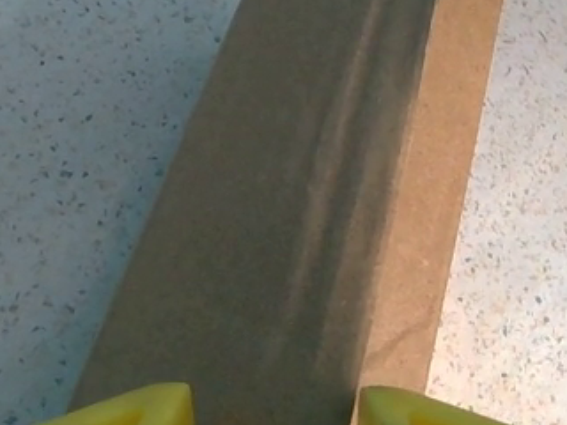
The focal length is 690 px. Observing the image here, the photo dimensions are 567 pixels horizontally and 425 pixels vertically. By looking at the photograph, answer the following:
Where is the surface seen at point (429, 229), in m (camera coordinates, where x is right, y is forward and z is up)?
(0.032, 0.152, -0.004)

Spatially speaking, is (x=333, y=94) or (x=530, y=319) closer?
(x=333, y=94)

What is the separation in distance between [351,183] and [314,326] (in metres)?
0.024

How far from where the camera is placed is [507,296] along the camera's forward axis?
350 mm

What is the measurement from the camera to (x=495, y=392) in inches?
13.01

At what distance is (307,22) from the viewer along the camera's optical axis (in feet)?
0.472

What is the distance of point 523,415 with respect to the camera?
13.07 inches

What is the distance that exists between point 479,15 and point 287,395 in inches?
4.64

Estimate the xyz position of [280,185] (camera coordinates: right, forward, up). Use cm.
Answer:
(-0.1, 12.4, 0.5)

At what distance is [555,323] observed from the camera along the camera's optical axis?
35.6 cm

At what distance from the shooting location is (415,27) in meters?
0.124

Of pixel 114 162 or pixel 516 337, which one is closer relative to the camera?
pixel 114 162

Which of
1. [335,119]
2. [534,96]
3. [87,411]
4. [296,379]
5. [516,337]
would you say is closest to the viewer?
[87,411]

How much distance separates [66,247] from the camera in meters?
0.278

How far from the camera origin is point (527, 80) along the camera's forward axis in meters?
0.405

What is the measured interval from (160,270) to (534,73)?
335 millimetres

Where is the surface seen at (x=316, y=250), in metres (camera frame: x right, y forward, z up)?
(0.005, 0.111, -0.006)

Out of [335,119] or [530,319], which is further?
[530,319]

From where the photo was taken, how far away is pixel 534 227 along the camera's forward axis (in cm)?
37.1

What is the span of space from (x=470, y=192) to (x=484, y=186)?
0.010 meters

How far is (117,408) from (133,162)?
22.6cm

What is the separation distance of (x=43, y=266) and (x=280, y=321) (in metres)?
0.189

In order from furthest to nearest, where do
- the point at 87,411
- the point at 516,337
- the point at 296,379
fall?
1. the point at 516,337
2. the point at 296,379
3. the point at 87,411
